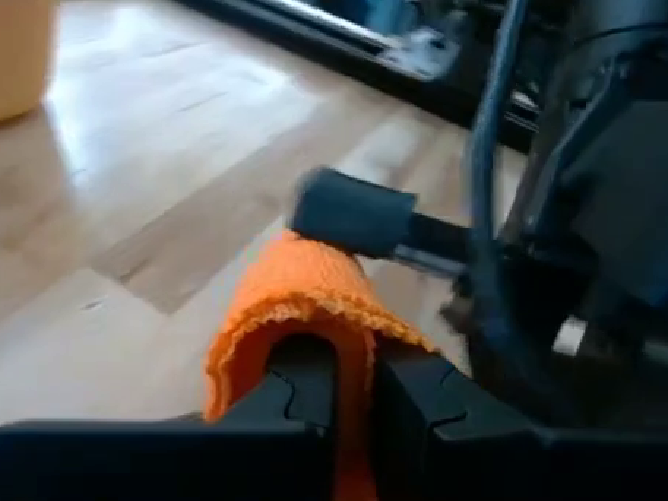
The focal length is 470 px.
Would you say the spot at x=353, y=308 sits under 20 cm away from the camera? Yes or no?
yes
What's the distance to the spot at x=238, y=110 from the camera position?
34.3 cm
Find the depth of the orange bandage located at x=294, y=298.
8.6 cm
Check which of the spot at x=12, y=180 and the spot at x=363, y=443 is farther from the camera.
the spot at x=12, y=180
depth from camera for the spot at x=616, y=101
13.5 cm
